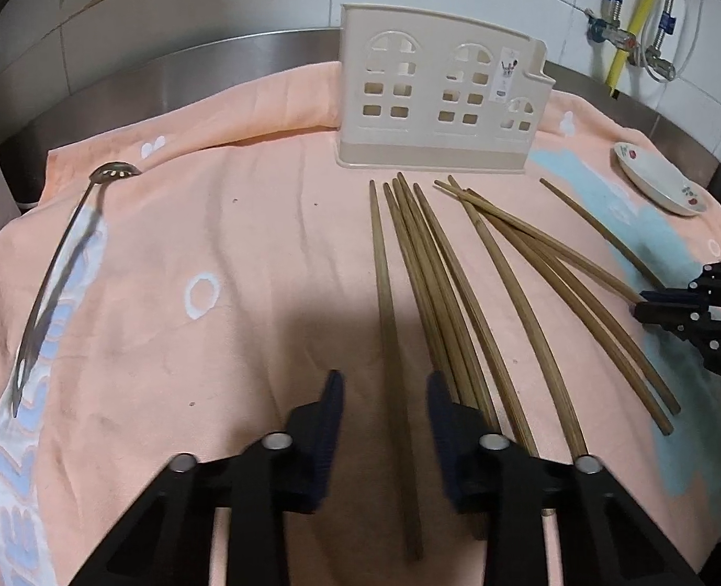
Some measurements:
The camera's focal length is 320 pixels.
Would the spot at pixel <529, 451> be more than 6 cm from the camera in this shot?
a: Yes
b: No
a: Yes
The spot at pixel <313, 448> is how far from the camera?
a: 7.5 cm
b: 12.1 cm
a: 7.5 cm
Can you tell how far the spot at pixel <314, 296> is from the camera?
a: 11.2 cm
b: 16.9 cm
b: 16.9 cm
